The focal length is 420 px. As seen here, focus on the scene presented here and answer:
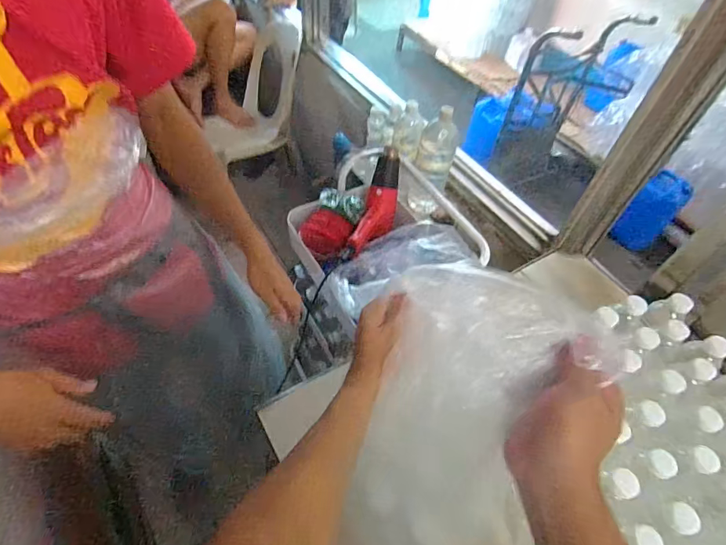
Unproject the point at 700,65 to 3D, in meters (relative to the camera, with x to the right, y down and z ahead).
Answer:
(0.508, -0.311, 0.633)

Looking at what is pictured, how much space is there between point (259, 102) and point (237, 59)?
0.716ft

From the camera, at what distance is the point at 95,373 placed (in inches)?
23.67

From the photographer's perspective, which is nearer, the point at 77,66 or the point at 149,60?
the point at 77,66

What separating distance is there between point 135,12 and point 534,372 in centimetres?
57.6

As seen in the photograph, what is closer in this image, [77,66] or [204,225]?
[77,66]

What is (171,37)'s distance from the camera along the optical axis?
542 millimetres

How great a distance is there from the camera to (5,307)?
48.5cm

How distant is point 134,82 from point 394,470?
1.831 ft

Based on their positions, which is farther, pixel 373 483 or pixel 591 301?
pixel 591 301

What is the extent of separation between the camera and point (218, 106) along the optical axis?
192.4cm

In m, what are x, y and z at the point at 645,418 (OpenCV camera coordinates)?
(0.380, 0.196, 0.565)

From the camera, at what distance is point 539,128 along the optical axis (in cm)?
242.5

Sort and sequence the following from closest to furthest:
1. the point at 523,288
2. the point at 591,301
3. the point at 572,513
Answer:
the point at 572,513, the point at 523,288, the point at 591,301

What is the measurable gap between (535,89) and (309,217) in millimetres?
1874

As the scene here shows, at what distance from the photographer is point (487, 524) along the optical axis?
0.59m

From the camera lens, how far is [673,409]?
1.983 ft

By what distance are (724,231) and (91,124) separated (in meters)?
1.01

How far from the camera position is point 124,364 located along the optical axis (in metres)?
0.62

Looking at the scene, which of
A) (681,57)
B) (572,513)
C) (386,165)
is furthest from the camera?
(386,165)

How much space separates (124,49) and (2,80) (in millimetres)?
155

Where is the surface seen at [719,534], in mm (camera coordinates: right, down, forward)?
(432, 318, 510)

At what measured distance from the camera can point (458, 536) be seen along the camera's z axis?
0.59m
